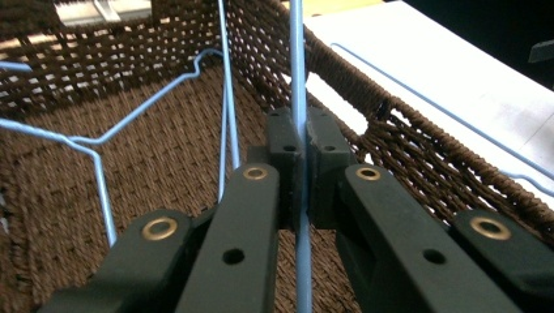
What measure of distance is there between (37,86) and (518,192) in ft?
1.279

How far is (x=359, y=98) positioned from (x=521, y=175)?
28.9 cm

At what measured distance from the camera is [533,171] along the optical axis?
1.237ft

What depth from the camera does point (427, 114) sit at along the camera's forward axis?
40.9 centimetres

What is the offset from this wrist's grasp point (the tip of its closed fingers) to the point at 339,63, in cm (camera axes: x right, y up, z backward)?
(4.7, 7.4, -12.9)

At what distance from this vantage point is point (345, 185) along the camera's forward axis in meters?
0.079

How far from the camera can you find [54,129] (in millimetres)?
257

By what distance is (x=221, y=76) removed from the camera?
0.356m

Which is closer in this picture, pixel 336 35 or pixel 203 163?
pixel 203 163

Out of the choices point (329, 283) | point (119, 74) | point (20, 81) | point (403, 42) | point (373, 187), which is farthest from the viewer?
point (403, 42)

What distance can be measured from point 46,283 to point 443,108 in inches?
19.51

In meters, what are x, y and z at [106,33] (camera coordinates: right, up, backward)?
(-0.164, 0.119, -0.270)

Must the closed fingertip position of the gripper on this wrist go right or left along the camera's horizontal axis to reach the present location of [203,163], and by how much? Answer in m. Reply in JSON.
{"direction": "left", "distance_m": 0.075}

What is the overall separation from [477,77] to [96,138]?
1.980ft

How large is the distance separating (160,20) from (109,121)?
118 millimetres

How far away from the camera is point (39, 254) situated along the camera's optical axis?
0.195m

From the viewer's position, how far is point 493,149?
1.277 feet

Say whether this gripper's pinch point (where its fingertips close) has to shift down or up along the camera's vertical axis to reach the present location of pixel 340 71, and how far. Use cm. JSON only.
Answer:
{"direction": "up", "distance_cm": 6.8}

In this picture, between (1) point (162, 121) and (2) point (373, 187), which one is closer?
(2) point (373, 187)

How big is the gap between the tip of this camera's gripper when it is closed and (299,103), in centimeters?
1.6

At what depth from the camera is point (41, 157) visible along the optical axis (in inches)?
9.40

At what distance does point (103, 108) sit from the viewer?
0.284 m

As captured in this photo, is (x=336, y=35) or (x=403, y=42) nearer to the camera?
(x=336, y=35)

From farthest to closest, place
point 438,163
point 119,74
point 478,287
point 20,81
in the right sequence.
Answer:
point 119,74, point 20,81, point 438,163, point 478,287

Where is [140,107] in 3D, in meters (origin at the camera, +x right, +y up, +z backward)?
(-0.140, 0.050, -0.289)

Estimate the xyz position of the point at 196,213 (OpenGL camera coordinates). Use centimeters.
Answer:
(-6.7, -4.7, -23.8)
